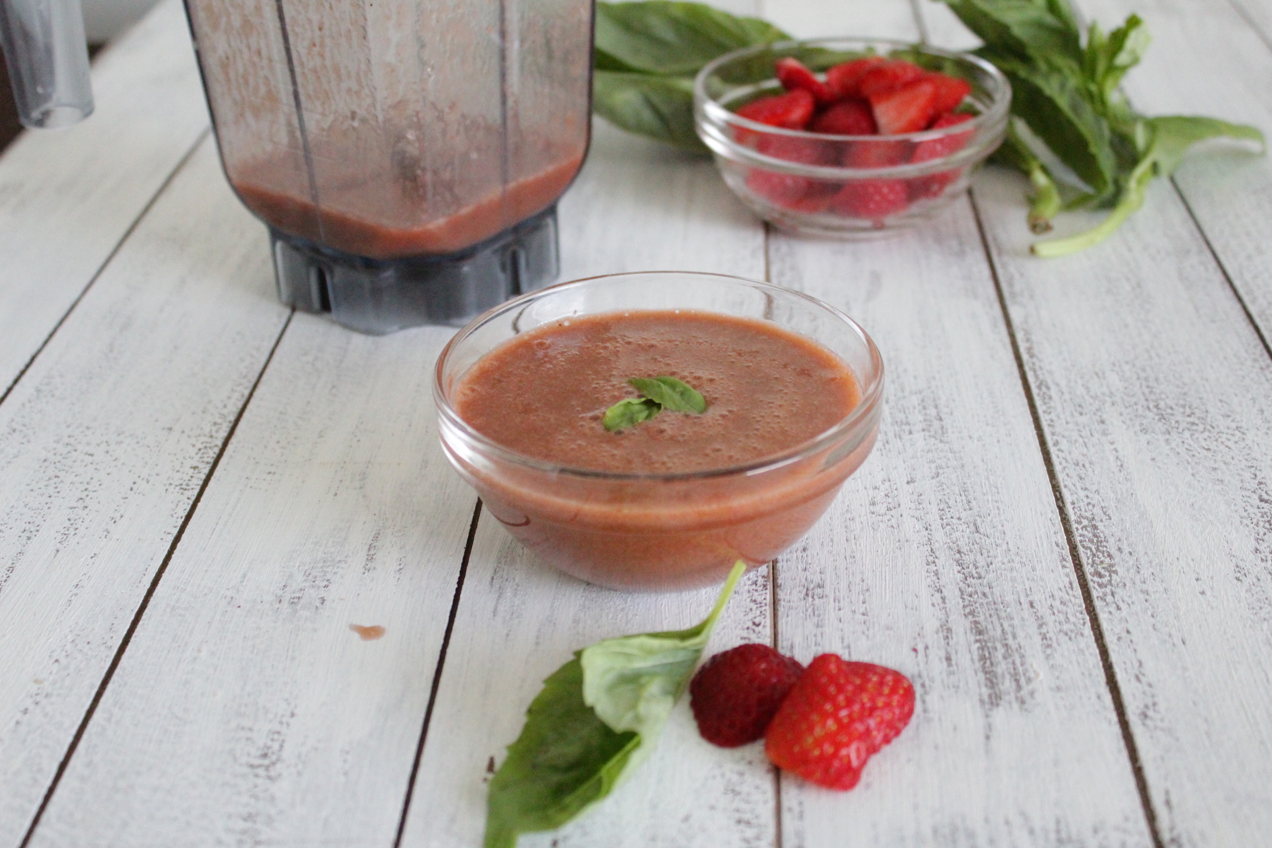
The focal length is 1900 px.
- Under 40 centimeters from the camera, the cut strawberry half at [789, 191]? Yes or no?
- no
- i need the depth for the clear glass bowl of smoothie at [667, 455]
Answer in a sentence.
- Seen from the camera, the clear glass bowl of smoothie at [667, 455] lies at a depth of 50.5 centimeters.
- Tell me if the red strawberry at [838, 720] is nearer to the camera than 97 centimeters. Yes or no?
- yes
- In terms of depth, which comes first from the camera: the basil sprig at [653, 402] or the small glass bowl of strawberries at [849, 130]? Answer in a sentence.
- In this photo, of the basil sprig at [653, 402] and the small glass bowl of strawberries at [849, 130], the one closer to the camera is the basil sprig.
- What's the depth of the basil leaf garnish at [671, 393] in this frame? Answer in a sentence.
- The basil leaf garnish at [671, 393] sits 52.3 centimeters from the camera.
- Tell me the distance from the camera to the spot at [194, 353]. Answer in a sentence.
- In this image, the depth of the spot at [194, 353] is roughly 65.7 centimeters.
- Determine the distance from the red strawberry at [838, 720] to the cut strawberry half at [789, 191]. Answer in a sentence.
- The distance of the red strawberry at [838, 720] from the cut strawberry half at [789, 191] is about 29.7 centimeters.
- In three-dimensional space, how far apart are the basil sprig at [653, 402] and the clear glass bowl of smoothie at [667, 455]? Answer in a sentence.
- The distance of the basil sprig at [653, 402] from the clear glass bowl of smoothie at [667, 455] is about 2.3 centimeters.
